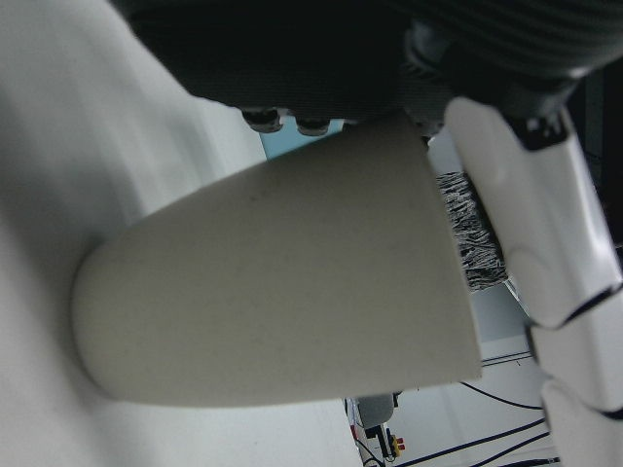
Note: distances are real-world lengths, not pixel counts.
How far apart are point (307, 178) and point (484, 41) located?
0.05 metres

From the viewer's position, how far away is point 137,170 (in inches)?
7.56

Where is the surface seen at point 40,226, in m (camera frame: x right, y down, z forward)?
(-0.077, -0.002, 0.127)

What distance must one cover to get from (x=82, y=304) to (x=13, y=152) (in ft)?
0.15

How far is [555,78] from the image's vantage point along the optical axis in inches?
2.54

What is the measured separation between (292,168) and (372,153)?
0.02m

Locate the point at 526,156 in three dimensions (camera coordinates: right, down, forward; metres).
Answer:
(0.035, -0.012, 0.073)

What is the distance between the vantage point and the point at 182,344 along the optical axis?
112 mm

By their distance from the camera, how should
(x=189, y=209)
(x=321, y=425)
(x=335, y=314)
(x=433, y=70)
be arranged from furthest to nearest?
(x=321, y=425)
(x=189, y=209)
(x=335, y=314)
(x=433, y=70)

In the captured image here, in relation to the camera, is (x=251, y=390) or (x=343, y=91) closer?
(x=343, y=91)

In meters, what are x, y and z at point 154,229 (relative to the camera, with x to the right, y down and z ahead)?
(-0.043, -0.001, 0.122)

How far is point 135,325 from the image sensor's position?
0.382ft

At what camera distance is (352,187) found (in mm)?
97

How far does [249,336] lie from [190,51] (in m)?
0.06

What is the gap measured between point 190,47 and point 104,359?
0.09 metres

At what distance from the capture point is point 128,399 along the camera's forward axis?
0.436ft

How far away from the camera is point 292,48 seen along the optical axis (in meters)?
0.08

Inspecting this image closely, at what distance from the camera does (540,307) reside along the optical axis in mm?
84

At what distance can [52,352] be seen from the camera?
0.395 feet

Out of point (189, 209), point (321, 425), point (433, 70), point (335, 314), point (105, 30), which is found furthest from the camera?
point (321, 425)

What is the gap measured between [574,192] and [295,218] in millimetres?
54

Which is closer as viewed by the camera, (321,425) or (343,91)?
(343,91)

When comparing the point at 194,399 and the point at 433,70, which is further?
the point at 194,399
